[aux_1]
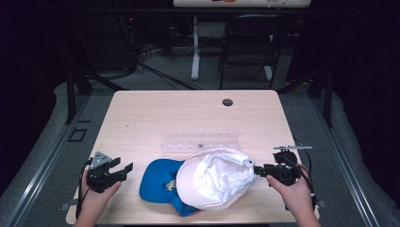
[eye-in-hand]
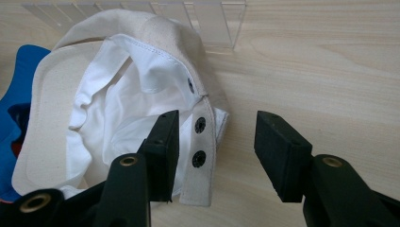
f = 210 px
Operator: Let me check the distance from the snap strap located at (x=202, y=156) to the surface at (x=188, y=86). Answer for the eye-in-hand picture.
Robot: 1.6 inches
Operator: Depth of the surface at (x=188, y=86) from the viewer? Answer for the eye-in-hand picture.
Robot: 4.8 inches
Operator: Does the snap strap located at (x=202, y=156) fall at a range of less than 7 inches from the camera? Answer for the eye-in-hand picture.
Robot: yep
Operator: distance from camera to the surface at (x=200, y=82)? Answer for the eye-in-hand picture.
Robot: 4.2 inches
